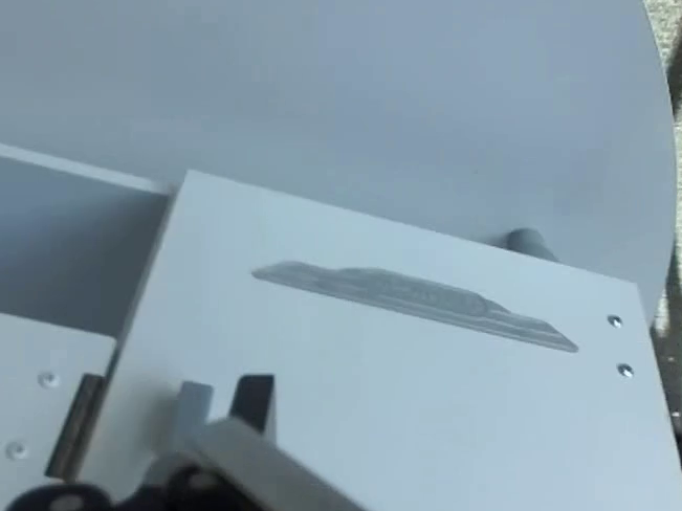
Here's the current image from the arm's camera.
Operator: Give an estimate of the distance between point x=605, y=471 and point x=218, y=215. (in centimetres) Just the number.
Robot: 21.2
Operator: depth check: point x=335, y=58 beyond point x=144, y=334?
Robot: yes
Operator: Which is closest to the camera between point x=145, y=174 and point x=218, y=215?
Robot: point x=218, y=215
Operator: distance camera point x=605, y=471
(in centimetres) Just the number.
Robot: 32.7
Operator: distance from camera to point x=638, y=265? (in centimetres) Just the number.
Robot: 48.8
